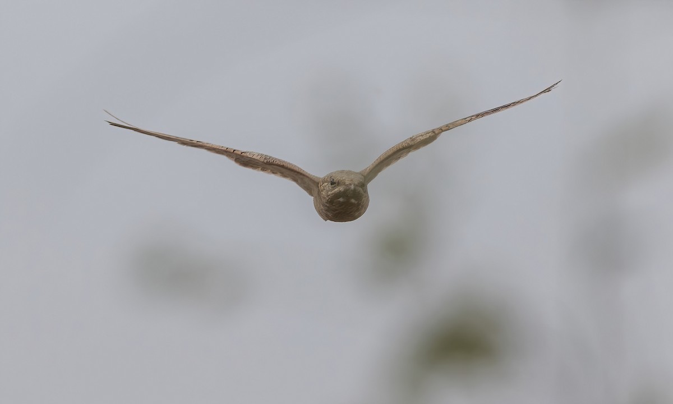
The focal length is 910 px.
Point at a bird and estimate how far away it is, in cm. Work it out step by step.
Location: (335, 184)
Endpoints: (110, 124), (557, 83)
Span in the image = √((557 − 110)² + (124 − 83)²) = 449 px
Physical span ≈ 53.0 cm
Depth = focal length × physical span ÷ span in the image = 910 × 53.0 ÷ 449 = 107.4 cm
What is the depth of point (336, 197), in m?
1.038
